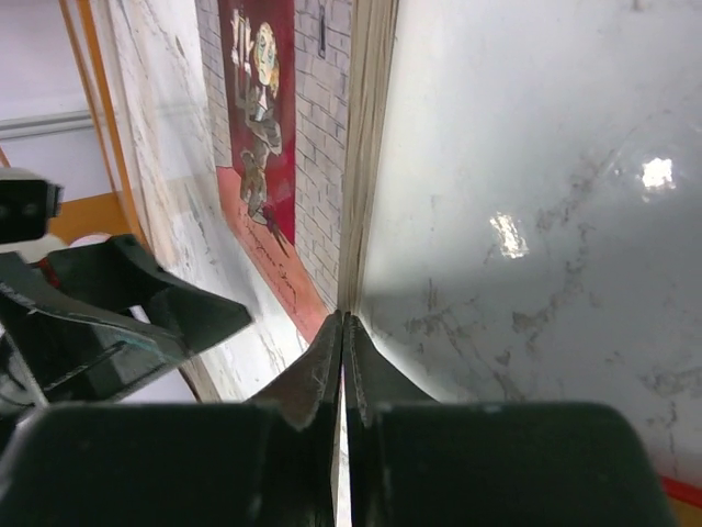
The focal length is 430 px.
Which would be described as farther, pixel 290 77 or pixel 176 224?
pixel 176 224

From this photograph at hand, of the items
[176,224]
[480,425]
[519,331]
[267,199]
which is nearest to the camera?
[480,425]

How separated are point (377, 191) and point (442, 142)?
0.03m

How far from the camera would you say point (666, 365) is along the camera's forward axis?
2.75 inches

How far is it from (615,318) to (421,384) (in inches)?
2.81

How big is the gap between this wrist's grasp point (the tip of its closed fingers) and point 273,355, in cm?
14.2

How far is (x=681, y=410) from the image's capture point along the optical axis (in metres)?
0.07

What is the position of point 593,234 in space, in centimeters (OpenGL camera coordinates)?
(4.2, 0.5, -7.4)

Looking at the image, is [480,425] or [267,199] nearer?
[480,425]

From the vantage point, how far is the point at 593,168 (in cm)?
7.0

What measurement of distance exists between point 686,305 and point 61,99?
995 millimetres

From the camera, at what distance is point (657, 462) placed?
0.250 feet

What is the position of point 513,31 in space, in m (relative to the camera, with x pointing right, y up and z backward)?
(0.029, 0.041, -0.074)

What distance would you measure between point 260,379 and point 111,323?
0.14 meters

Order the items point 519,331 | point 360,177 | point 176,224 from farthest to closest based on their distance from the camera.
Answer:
point 176,224 > point 360,177 > point 519,331

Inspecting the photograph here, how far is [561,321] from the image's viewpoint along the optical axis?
85mm

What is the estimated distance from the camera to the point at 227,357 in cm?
42.7

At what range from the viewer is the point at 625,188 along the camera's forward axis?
6.7cm

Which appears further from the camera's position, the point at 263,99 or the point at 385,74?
the point at 263,99

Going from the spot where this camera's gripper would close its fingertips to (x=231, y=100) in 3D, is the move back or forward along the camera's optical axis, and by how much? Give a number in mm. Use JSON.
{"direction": "forward", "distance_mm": 37}

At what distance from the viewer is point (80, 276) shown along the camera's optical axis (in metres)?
0.27

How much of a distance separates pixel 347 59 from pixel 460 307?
0.07 meters

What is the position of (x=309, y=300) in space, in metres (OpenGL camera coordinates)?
(-0.016, -0.014, -0.174)

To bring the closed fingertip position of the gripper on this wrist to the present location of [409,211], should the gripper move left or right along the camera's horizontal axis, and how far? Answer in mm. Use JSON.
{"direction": "right", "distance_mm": 18}

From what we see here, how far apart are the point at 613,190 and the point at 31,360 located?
26.6 cm

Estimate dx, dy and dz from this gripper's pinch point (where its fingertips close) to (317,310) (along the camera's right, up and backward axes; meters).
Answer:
(-0.010, 0.003, -0.021)

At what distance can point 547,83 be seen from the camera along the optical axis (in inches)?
2.84
